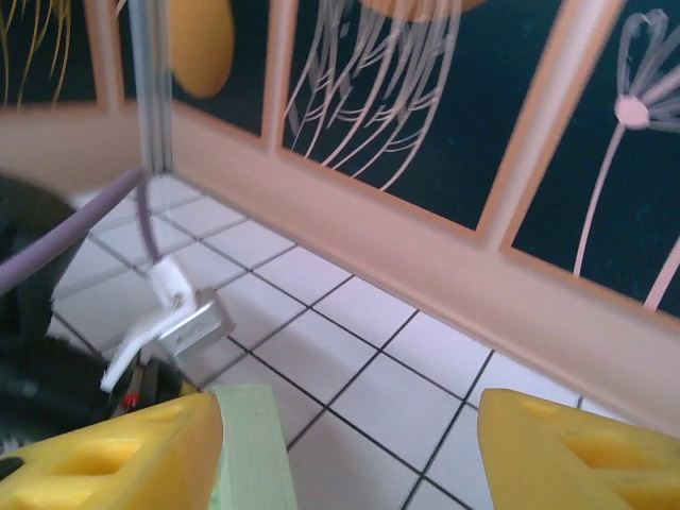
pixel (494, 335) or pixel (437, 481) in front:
Pixel (437, 481).
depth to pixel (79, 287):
0.462 meters.
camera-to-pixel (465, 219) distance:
0.494 meters.
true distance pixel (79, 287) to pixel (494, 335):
0.487 meters.
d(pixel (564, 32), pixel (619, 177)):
0.144 meters.
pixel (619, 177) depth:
0.392 meters.
